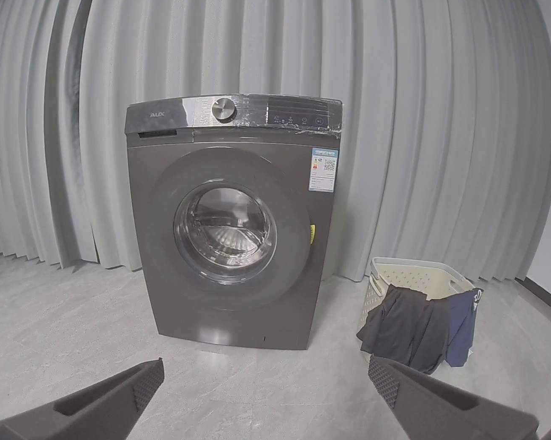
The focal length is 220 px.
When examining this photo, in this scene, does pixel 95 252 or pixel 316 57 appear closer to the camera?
pixel 316 57

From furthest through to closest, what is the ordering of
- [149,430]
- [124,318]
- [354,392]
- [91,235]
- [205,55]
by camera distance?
[91,235]
[205,55]
[124,318]
[354,392]
[149,430]

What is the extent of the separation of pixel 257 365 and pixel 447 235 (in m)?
1.339

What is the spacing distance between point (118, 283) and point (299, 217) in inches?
45.52

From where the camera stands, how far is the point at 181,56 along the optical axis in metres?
0.914

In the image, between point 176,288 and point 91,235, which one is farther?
point 91,235

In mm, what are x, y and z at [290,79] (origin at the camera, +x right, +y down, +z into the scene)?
(77, -693, 1003)

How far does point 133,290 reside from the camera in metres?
1.019

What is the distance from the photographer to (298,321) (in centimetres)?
68.9

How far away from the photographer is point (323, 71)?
1.026 m

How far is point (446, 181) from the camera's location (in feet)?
3.830

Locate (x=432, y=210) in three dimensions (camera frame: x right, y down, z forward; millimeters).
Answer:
(938, -83, 1171)

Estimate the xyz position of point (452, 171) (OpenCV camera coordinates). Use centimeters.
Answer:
(107.0, -32.3, 113.5)

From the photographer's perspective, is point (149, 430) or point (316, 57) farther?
point (316, 57)

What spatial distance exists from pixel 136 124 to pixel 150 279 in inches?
19.26

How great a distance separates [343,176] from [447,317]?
790 mm

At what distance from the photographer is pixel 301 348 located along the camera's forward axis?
2.380ft

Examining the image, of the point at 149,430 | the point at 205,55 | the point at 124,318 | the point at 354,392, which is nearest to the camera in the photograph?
the point at 149,430

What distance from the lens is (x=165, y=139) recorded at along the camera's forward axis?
0.539 m

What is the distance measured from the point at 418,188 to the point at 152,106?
4.401 ft

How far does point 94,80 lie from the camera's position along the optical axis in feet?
2.987

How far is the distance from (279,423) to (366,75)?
1524 millimetres

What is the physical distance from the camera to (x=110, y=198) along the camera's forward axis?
3.633 feet
